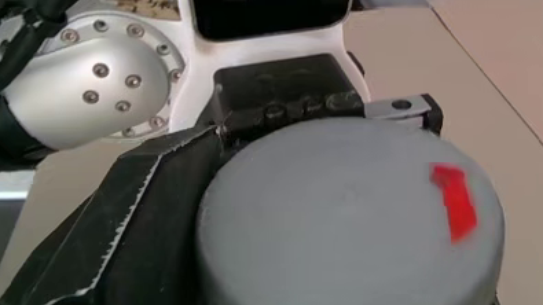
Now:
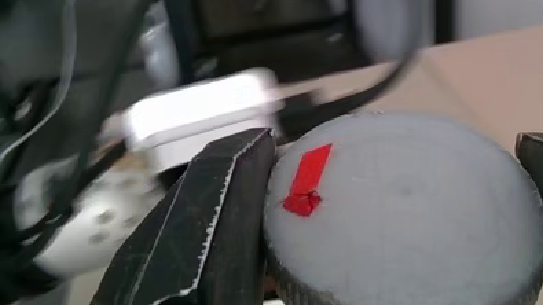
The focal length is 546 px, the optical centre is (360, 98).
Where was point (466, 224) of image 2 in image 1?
moved
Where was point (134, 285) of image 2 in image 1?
on the gripper
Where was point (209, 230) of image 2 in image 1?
on the gripper
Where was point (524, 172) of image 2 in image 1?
on the gripper
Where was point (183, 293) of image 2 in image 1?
on the gripper
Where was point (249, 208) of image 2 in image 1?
on the gripper
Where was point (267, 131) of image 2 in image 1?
on the gripper
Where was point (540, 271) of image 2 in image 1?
on the gripper
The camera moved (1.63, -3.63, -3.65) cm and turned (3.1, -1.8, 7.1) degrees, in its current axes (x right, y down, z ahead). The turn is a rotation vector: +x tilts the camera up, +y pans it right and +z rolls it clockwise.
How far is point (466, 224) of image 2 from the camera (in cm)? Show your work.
In image 1: it moved, so can't triangulate
Depth ≈ 8.4 cm
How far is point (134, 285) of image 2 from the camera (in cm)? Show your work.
In image 1: it moves with the camera, so can't triangulate
Depth ≈ 6.1 cm
